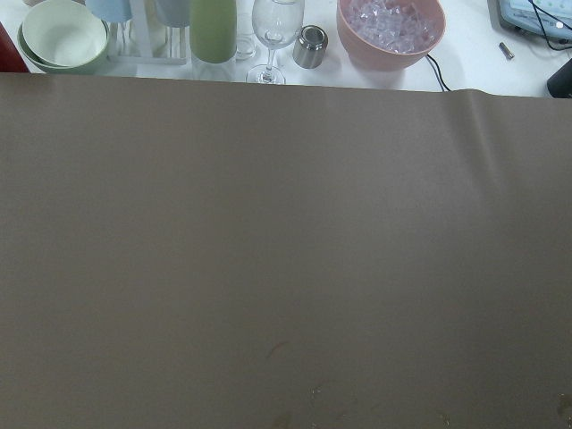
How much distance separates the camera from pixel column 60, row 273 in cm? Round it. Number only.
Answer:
47
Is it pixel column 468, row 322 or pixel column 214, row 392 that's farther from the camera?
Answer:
pixel column 468, row 322
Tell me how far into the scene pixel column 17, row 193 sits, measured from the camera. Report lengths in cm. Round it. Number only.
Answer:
50
